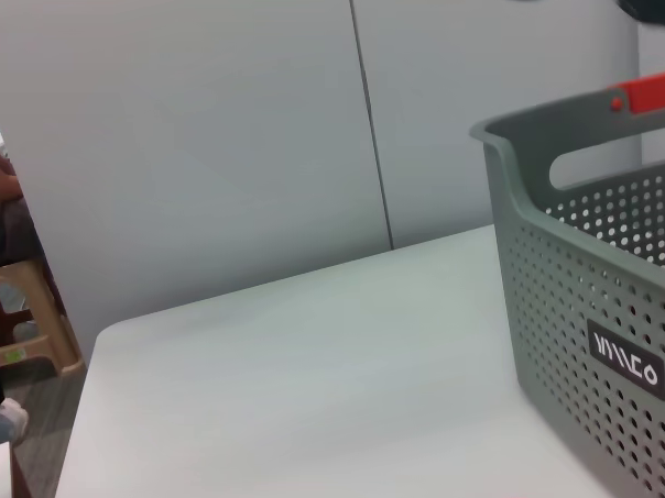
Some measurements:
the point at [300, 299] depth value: 714 mm.
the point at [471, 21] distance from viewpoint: 737 mm.
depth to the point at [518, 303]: 435 mm.
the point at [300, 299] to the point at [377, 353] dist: 158 mm.
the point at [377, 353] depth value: 578 mm.
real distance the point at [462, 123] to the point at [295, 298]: 283 mm.
